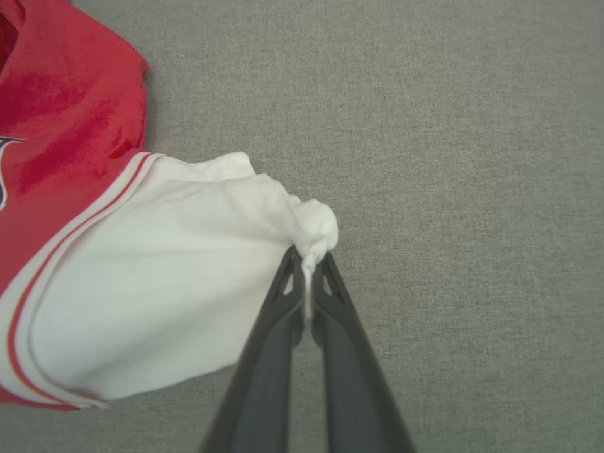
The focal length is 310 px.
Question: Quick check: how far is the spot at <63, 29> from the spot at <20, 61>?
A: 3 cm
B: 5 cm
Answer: A

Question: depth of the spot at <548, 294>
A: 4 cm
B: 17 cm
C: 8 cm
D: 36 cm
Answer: B

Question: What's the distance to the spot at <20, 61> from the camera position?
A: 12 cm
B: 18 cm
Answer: B

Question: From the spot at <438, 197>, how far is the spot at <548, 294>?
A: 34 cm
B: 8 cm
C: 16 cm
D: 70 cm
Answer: B

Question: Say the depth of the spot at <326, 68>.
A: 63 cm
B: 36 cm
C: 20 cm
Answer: C

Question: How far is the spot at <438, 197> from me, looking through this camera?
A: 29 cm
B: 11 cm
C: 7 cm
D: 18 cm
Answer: D

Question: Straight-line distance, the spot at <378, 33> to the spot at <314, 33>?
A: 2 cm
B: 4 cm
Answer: B

